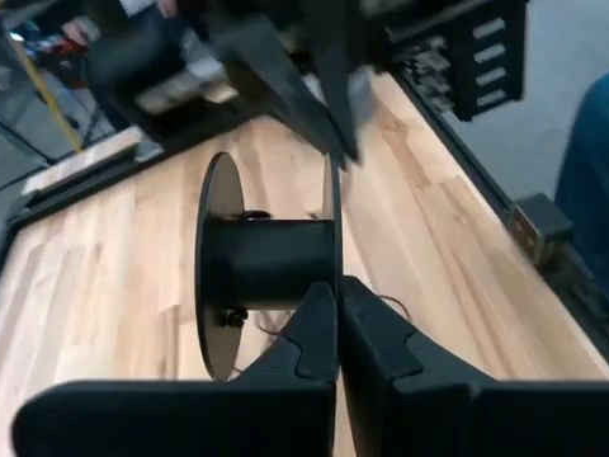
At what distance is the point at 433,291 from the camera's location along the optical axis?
1.265 feet

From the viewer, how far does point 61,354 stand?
0.508m

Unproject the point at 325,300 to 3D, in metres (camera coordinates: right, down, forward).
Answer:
(0.005, 0.016, 0.093)

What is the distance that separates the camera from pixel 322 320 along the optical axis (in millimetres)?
81

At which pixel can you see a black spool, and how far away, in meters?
(264, 259), 0.116 meters

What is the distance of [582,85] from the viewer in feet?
4.735

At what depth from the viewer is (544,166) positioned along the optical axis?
1285mm

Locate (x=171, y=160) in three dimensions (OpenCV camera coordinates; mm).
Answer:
(-231, -118, 711)

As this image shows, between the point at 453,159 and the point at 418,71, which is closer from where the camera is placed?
the point at 453,159

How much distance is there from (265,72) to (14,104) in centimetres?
321.3

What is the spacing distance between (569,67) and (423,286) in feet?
5.118

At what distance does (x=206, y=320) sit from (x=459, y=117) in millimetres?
746

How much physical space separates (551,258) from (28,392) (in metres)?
0.587

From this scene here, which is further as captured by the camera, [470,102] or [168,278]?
[470,102]

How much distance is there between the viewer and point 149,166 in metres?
0.722

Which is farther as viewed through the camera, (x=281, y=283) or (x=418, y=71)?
(x=418, y=71)

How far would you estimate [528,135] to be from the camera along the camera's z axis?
139.1 centimetres

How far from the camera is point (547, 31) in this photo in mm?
1709
